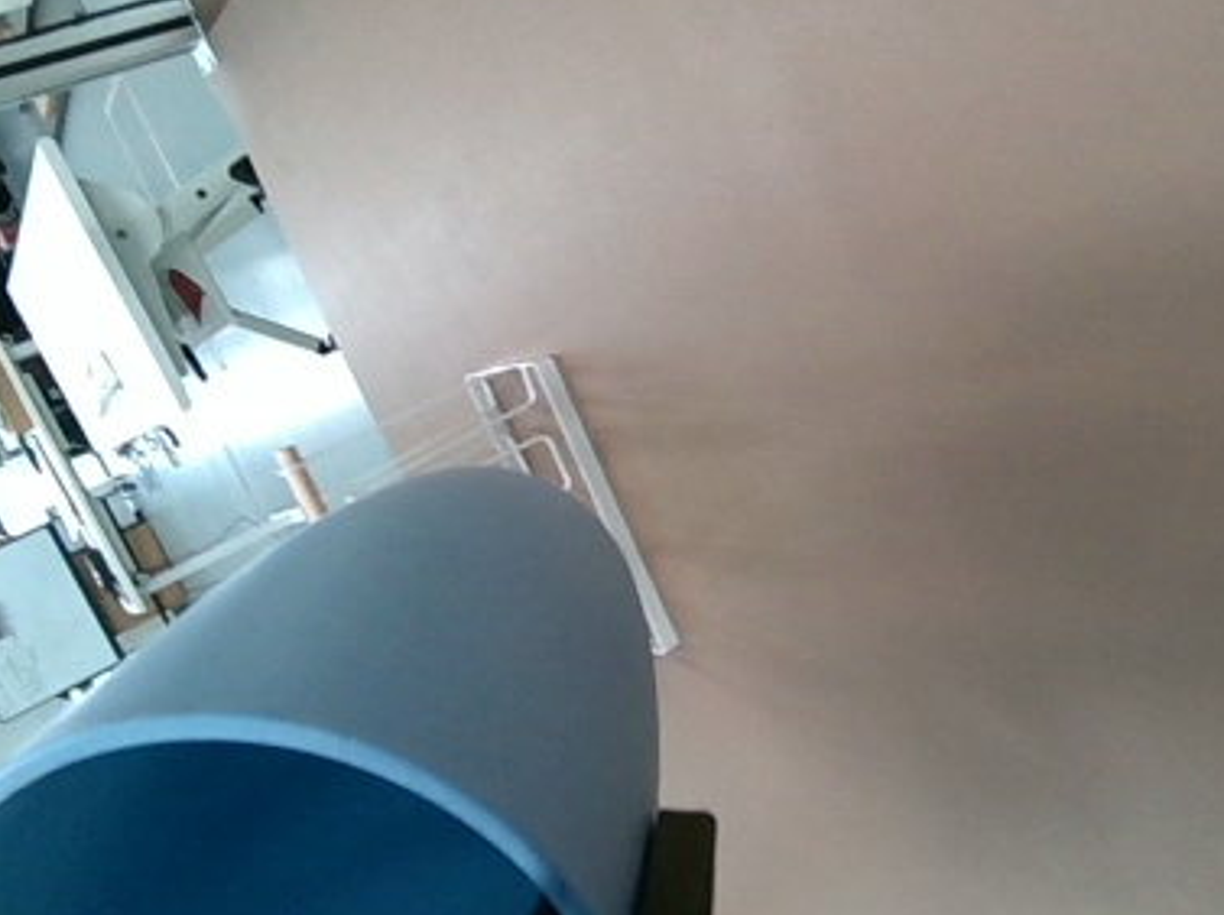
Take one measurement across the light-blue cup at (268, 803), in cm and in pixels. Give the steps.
Actual size ≈ 6.4 cm
Opposite edges: (1, 774), (643, 844)
Size in the image = sqrt((643 - 1)^2 + (844 - 774)^2) = 646 px
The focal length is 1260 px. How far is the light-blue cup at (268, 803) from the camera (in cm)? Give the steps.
Distance = focal length * actual size / size in the image = 1260 * 6.4 / 646 = 12.5 cm
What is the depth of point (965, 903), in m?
0.758
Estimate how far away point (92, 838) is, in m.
0.150
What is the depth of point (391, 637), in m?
0.130
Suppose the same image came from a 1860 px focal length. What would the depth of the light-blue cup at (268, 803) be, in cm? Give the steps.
Distance = focal length * actual size / size in the image = 1860 * 6.4 / 646 = 18.4 cm
